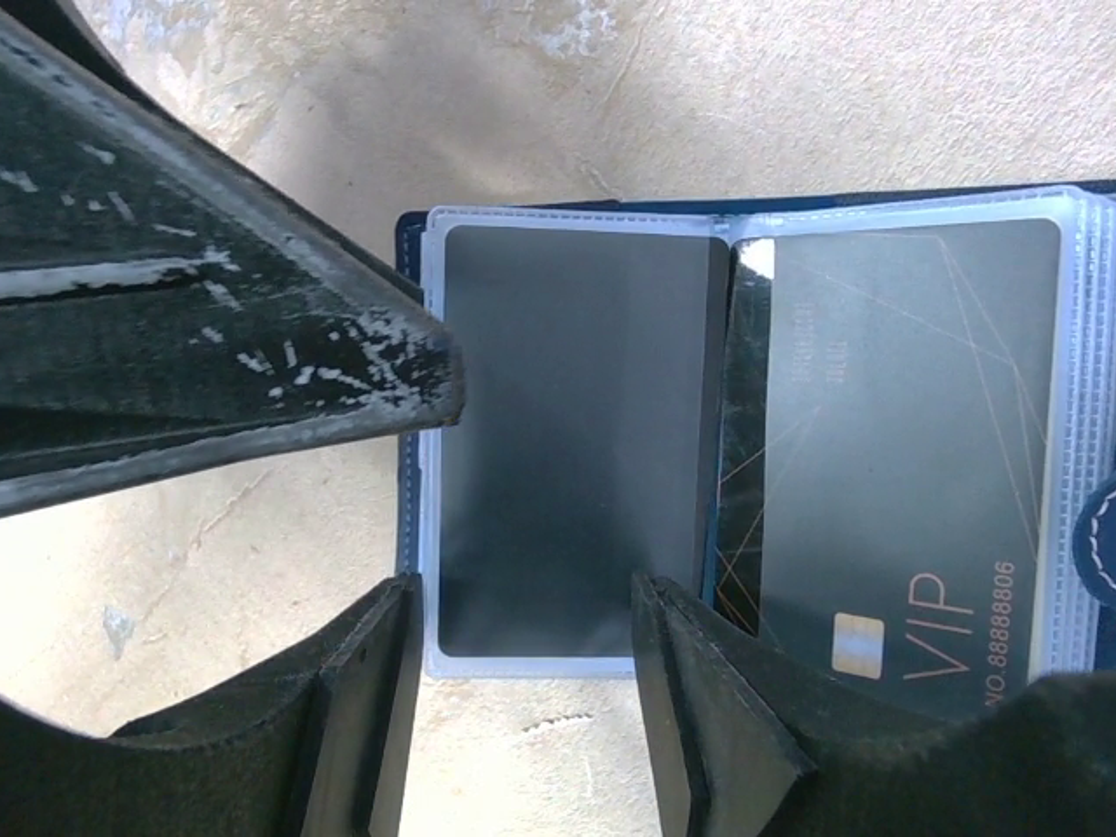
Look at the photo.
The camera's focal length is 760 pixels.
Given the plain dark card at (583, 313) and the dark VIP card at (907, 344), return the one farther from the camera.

The plain dark card, it's more distant.

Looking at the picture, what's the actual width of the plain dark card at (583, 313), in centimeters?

Just about 5.7 cm.

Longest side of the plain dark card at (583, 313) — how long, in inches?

I'd put the plain dark card at (583, 313) at 3.4 in.

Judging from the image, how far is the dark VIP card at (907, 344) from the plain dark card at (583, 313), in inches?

Estimated: 2.4 in.

